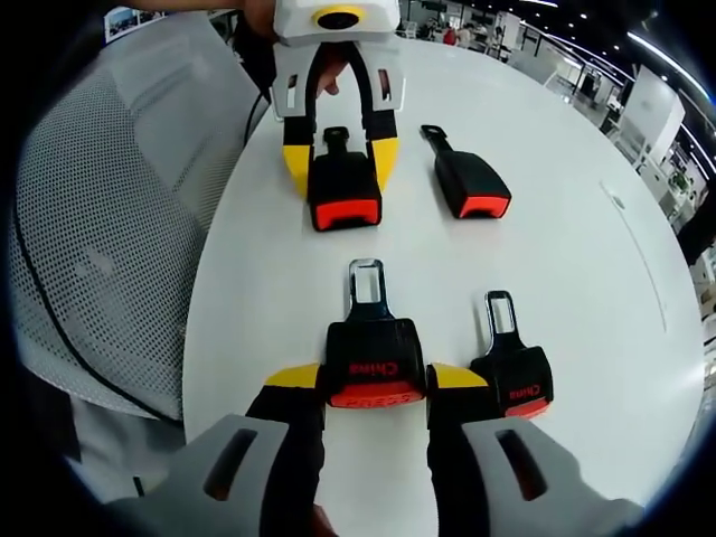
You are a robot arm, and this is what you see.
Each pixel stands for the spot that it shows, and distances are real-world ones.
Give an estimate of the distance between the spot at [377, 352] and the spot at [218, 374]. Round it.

Close to 11 cm.

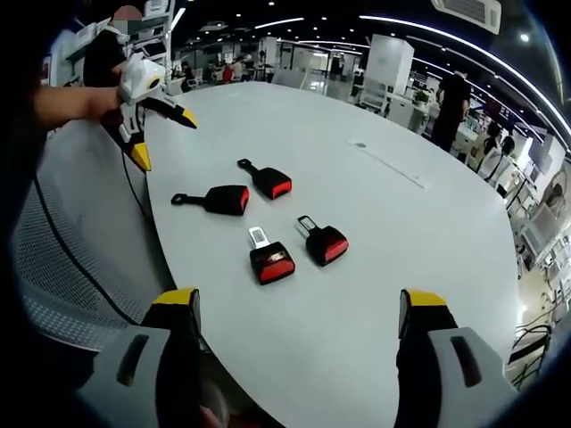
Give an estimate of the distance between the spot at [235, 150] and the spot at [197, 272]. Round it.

Close to 37 cm.

